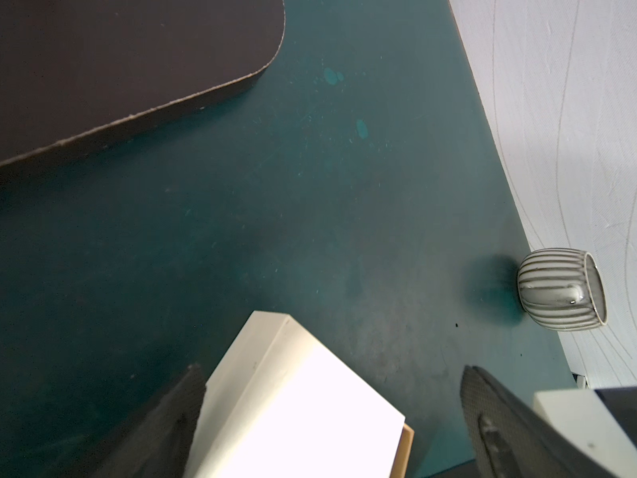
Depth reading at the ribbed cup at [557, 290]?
290mm.
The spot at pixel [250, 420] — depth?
Estimated at 96mm.
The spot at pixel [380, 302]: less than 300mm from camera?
yes
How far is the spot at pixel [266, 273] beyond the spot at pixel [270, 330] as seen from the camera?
33mm farther.
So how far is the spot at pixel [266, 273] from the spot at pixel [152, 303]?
Estimated: 51mm.
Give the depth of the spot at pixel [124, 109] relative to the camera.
The depth is 100mm.
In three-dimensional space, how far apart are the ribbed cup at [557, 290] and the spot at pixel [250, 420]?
About 355mm, straight-line.
